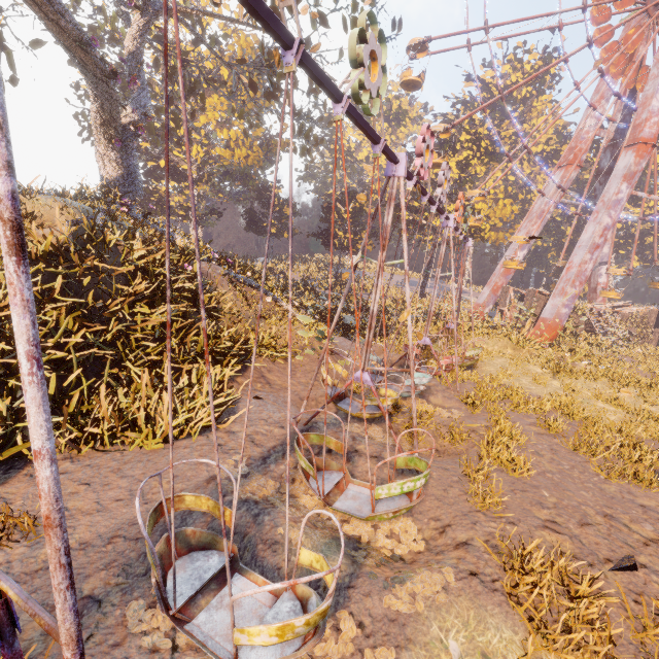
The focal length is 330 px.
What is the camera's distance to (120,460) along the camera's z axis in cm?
600

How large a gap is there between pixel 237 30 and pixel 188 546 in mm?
44942

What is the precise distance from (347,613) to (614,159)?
41.2 m

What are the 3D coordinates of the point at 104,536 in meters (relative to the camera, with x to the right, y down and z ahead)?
(-3.15, 2.90, 4.61)

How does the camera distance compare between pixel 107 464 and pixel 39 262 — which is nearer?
pixel 107 464

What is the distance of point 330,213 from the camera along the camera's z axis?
42719 millimetres

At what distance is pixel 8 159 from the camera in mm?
1356

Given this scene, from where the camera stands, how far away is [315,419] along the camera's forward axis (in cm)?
931

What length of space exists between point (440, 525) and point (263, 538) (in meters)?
3.04

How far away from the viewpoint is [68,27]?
1023cm

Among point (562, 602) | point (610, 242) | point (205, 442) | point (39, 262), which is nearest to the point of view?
point (562, 602)

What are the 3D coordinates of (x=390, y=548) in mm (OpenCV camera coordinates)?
(1030, 3678, 5539)

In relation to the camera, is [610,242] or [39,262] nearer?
[39,262]

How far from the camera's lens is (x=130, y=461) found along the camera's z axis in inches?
237

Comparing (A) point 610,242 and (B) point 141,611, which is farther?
(A) point 610,242

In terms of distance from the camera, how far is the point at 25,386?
4.59ft

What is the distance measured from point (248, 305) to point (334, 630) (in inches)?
438

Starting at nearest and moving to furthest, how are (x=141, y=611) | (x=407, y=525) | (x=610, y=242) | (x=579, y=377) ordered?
1. (x=141, y=611)
2. (x=407, y=525)
3. (x=579, y=377)
4. (x=610, y=242)

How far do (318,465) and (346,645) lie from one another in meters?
2.69

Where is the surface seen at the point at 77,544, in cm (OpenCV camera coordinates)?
(-339, 289, 444)

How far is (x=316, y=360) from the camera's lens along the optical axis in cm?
1323

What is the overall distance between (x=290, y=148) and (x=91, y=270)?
7.28m

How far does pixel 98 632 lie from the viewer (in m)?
3.58
